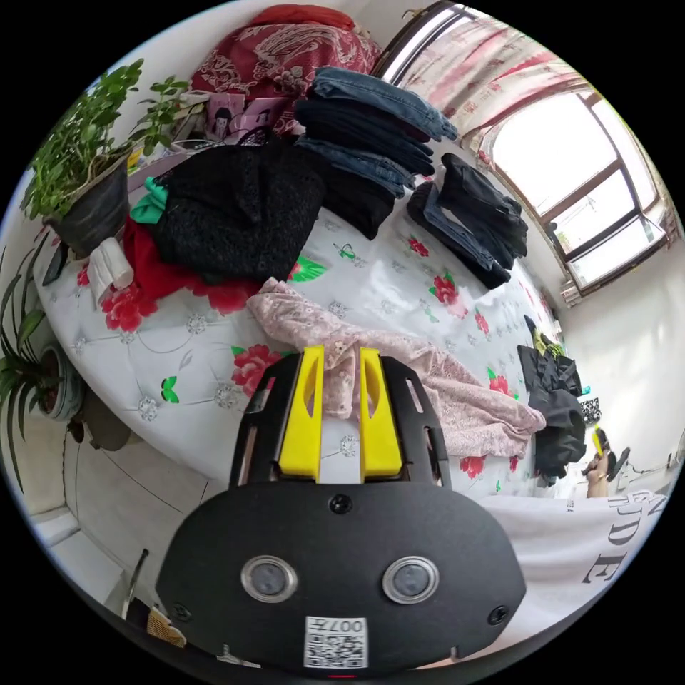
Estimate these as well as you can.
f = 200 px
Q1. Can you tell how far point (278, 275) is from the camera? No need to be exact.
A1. About 29 cm

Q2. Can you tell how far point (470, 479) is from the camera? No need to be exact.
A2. About 37 cm

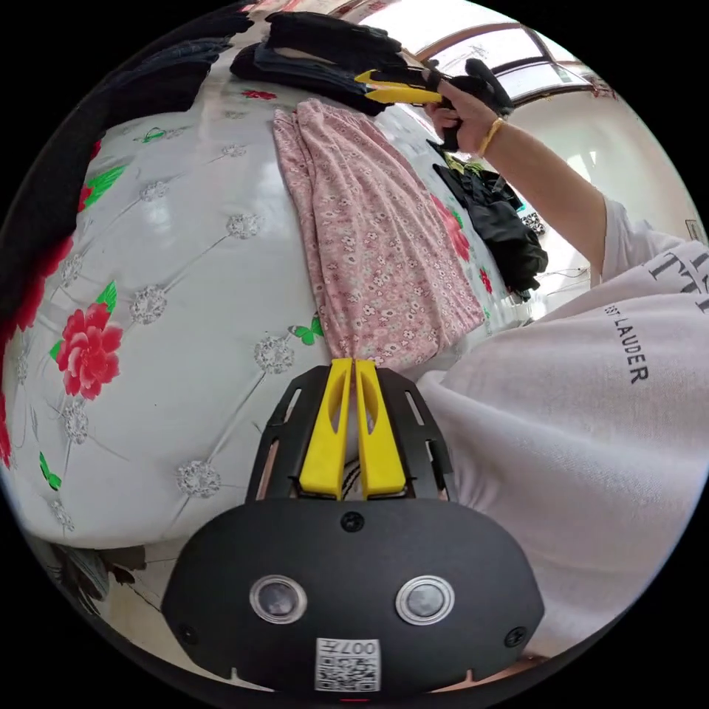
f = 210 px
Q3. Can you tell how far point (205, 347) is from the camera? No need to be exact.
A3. About 15 cm

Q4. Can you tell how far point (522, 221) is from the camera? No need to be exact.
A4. About 56 cm

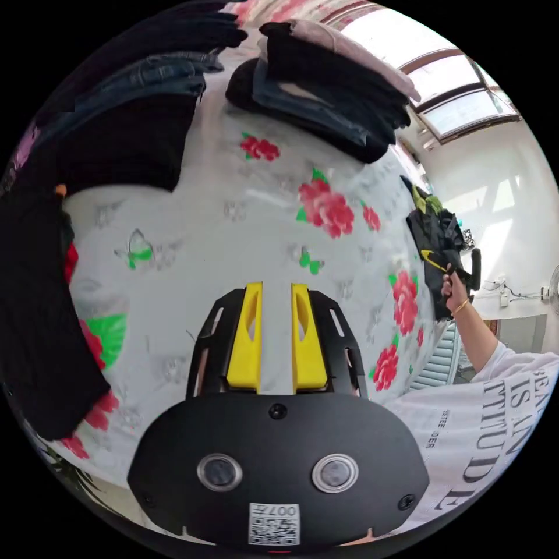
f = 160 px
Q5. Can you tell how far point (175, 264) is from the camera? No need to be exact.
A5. About 16 cm

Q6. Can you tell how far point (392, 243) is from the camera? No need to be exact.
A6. About 39 cm

